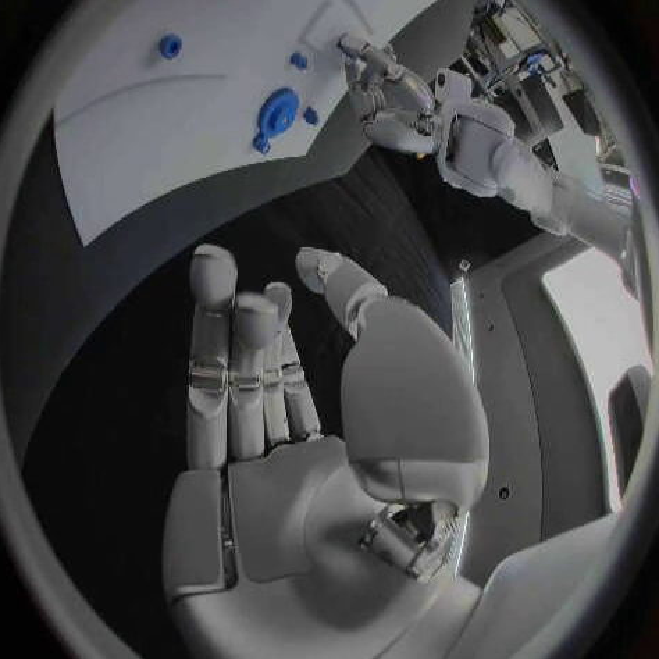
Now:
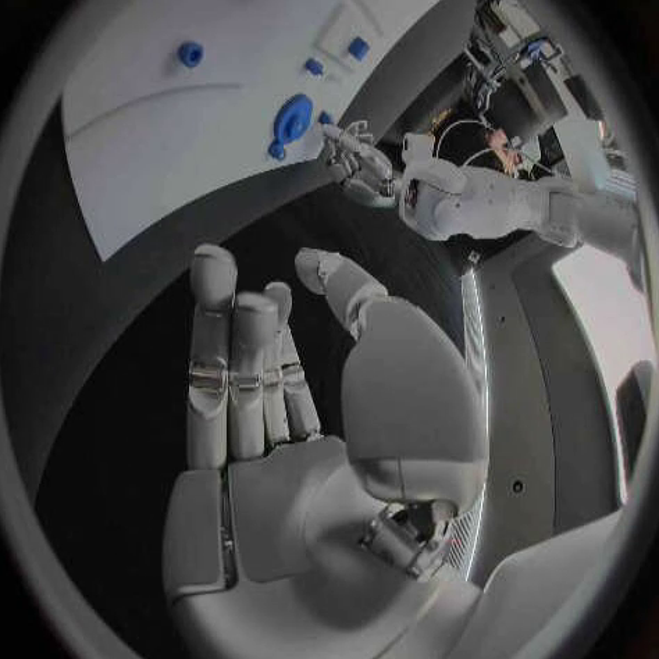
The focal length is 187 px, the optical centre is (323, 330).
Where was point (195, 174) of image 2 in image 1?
[178, 163]
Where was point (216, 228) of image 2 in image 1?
[200, 219]
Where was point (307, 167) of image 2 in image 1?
[295, 164]
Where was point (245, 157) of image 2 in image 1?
[229, 149]
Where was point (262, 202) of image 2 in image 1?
[247, 196]
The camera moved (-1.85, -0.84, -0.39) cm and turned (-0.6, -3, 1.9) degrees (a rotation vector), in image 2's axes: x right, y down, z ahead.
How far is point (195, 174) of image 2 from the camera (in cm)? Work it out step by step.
Match in image 1: (178, 163)
Lens distortion: too large to triangulate
Depth by eye ≈ 14.5 cm
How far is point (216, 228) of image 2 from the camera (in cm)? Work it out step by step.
Match in image 1: (200, 219)
Lens distortion: too large to triangulate
Depth by eye ≈ 26.6 cm
